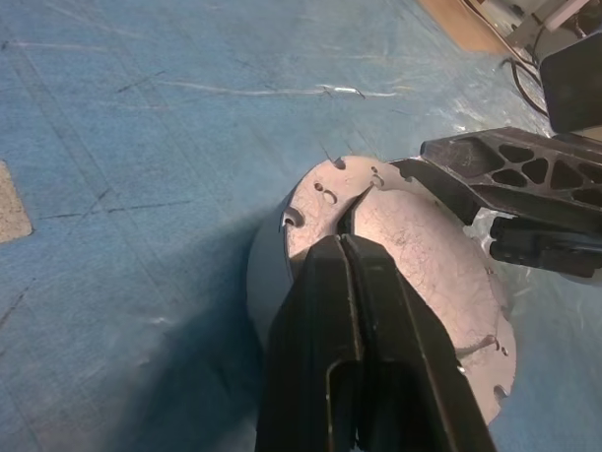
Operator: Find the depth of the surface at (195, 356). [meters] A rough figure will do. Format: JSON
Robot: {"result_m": 0.11}
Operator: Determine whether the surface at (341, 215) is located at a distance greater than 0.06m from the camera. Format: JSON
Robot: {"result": true}
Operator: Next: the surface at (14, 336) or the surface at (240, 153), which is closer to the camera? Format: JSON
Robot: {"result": "surface at (14, 336)"}
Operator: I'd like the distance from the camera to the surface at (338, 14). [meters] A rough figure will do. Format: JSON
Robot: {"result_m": 0.31}
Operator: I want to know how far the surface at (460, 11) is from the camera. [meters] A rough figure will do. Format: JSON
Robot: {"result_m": 0.68}
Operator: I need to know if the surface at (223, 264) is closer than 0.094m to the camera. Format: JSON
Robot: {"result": false}
